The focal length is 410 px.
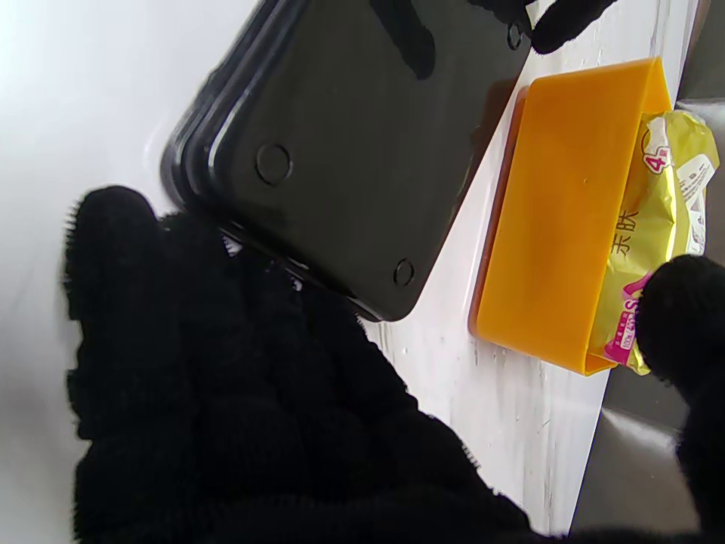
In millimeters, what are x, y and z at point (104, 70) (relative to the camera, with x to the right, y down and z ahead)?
(-65, -51, 101)

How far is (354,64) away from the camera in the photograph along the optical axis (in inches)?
4.44

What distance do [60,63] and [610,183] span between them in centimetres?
22.3

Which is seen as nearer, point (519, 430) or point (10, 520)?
point (10, 520)

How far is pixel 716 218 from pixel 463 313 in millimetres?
425

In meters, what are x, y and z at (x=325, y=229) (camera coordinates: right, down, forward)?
(-0.010, -0.012, 0.115)

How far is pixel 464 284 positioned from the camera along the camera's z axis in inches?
9.45

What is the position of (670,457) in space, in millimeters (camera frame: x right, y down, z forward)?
(345, 209, 471)

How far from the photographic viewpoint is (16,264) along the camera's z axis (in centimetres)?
9.6

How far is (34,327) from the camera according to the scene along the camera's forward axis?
10.0 centimetres

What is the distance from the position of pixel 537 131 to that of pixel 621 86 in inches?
1.66

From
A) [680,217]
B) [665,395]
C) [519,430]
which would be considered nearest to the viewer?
[680,217]

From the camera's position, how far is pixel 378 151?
0.409ft

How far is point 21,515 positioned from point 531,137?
0.875 ft

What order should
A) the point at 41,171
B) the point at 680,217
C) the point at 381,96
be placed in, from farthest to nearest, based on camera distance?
the point at 680,217 > the point at 381,96 > the point at 41,171

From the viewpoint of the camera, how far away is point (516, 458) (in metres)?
0.345

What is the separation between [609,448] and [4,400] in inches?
23.60

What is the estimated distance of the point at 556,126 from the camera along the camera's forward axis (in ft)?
0.746

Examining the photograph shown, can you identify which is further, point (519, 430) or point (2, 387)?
point (519, 430)

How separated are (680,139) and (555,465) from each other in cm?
34.6

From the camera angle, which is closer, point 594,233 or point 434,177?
point 434,177

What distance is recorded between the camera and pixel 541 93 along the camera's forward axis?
0.780ft

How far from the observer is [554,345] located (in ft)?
0.711
